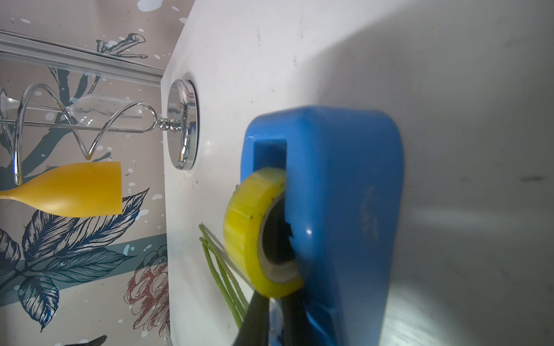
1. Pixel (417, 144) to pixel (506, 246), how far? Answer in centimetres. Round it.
4cm
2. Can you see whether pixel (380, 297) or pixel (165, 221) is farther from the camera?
Pixel (165, 221)
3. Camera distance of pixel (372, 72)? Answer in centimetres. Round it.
9cm
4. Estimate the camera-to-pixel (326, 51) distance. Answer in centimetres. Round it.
11cm
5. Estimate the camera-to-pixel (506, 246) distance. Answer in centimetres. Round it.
6cm
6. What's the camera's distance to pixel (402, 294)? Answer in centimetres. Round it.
9cm
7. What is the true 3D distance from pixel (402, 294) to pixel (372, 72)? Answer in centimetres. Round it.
9cm
